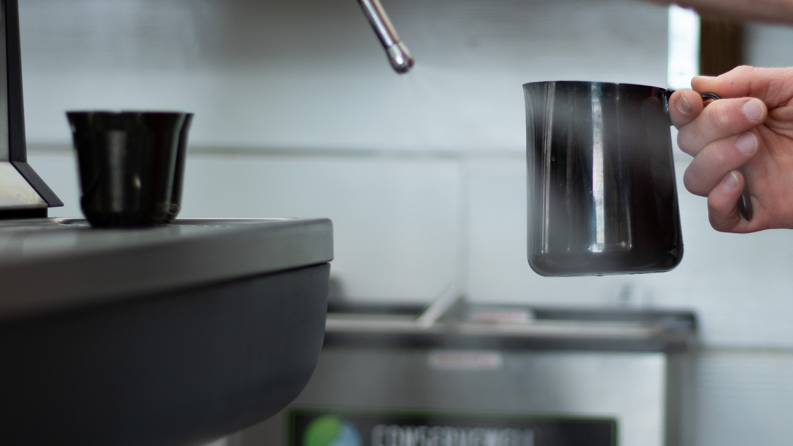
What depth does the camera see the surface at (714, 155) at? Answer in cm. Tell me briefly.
Roughly 84.4 centimeters.
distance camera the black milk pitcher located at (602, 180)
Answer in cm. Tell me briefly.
76.0 centimeters.
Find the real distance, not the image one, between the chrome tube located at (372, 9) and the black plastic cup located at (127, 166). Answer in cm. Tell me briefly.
I'd say 16.0 centimeters.
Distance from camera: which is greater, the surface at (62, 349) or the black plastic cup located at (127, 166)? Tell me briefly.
The black plastic cup located at (127, 166), it's more distant.
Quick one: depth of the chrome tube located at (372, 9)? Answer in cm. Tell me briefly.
72.9 centimeters or so.
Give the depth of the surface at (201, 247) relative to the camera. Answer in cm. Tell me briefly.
The depth is 61.5 centimeters.
